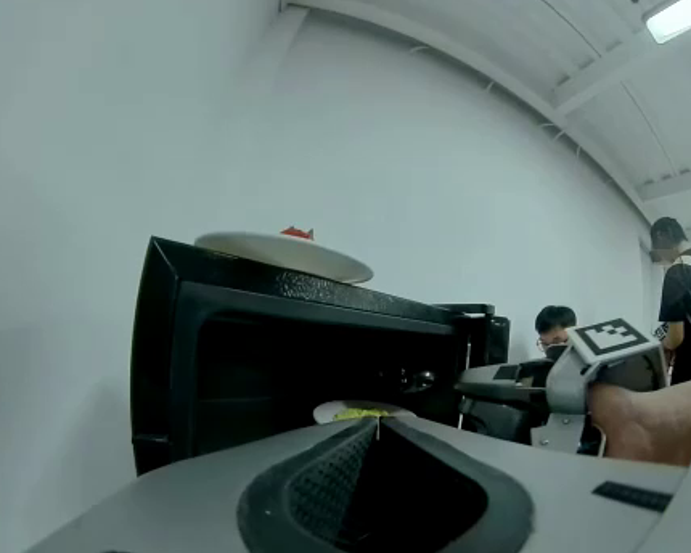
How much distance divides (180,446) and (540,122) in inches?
93.59

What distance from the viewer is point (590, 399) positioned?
0.351 ft

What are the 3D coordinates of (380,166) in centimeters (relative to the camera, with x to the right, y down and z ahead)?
(14.7, -49.9, 104.8)

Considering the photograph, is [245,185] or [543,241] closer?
[245,185]

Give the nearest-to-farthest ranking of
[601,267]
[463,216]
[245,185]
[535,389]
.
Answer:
[535,389], [245,185], [463,216], [601,267]

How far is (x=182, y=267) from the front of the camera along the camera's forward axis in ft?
0.42

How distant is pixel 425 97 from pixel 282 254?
4.877ft

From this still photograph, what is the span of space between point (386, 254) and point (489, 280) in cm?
56.1

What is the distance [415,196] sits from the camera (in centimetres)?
106.1

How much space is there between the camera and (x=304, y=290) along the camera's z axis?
0.17m

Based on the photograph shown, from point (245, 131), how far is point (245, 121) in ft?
0.17

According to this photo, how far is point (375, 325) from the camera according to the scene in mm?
212

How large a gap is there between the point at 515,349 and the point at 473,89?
1.64 m

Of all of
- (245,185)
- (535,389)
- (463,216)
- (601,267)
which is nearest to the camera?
(535,389)

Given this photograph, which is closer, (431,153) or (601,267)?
(431,153)

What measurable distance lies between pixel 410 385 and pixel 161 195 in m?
0.99

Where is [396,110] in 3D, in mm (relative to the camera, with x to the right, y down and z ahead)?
(237, -858, 1108)

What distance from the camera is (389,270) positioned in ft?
3.27

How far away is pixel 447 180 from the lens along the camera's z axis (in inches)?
43.62

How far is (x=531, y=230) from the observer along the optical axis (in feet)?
3.90

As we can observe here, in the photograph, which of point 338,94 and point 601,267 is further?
point 601,267

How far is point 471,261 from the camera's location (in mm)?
1078

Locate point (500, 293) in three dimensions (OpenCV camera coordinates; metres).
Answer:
(0.790, 0.077, 1.090)
